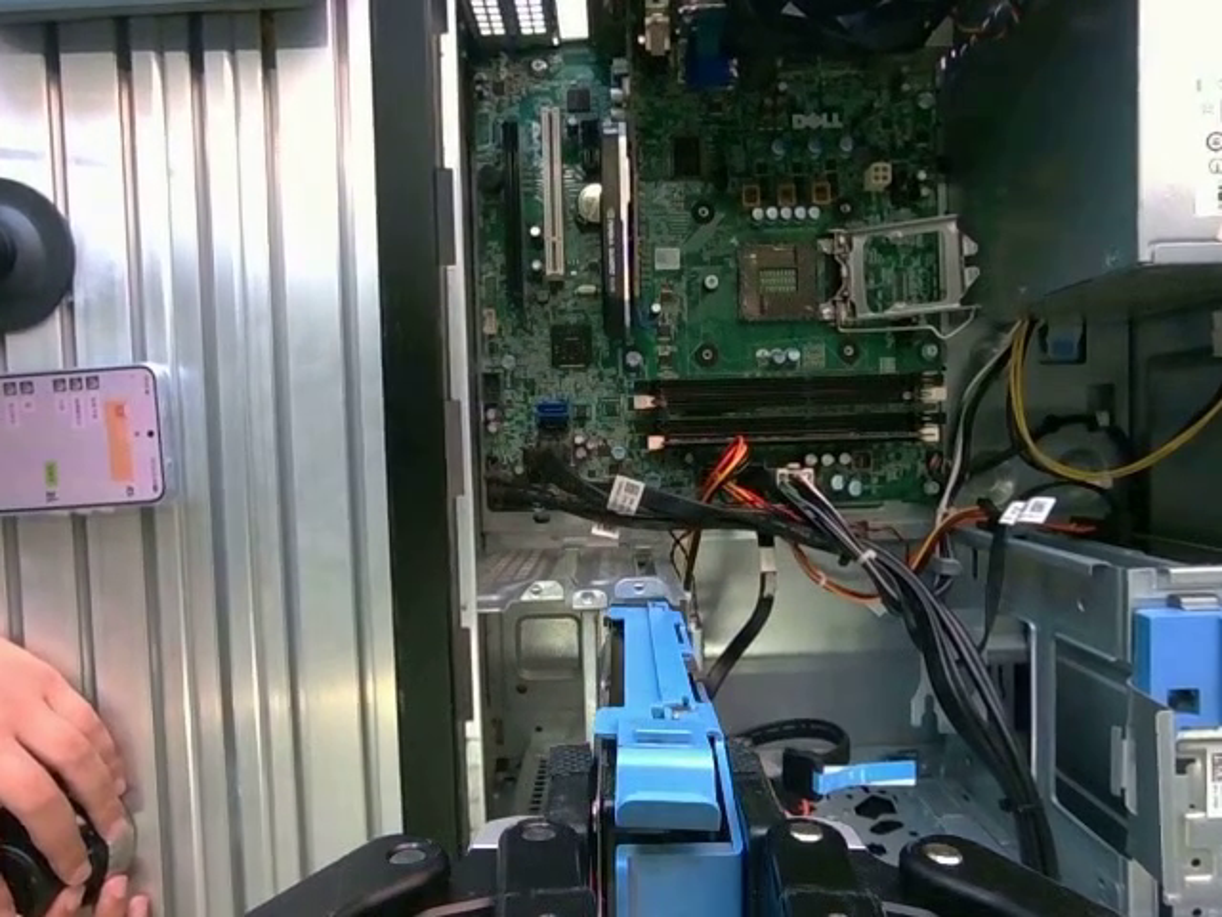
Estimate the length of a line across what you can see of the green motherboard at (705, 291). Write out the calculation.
True span: about 19.8 cm
Edges: (701, 471), (710, 93)
Apparent span = sqrt((710 - 701)^2 + (471 - 93)^2) = 378 px
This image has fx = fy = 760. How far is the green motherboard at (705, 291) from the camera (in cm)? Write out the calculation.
Distance = focal length * true span / apparent span = 760 * 19.8 / 378 = 39.8 cm
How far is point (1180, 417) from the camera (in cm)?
37.6
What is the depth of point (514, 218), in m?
0.393
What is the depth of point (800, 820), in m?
0.112
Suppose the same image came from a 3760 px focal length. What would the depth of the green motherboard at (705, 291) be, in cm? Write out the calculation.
Distance = focal length * true span / apparent span = 3760 * 19.8 / 378 = 197.0 cm
